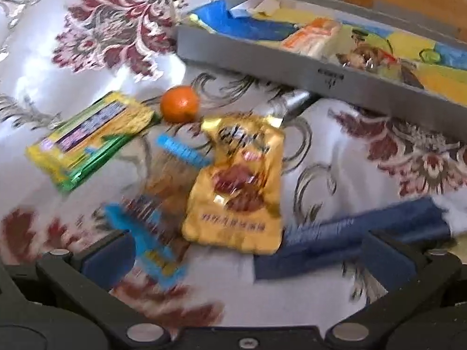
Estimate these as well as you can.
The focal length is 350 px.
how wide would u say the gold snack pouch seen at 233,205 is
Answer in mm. 55 millimetres
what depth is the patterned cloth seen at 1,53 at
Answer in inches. 10.5 inches
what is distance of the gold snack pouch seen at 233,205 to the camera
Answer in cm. 22.5 centimetres
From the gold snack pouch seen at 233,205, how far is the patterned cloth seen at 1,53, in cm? 26.4 centimetres
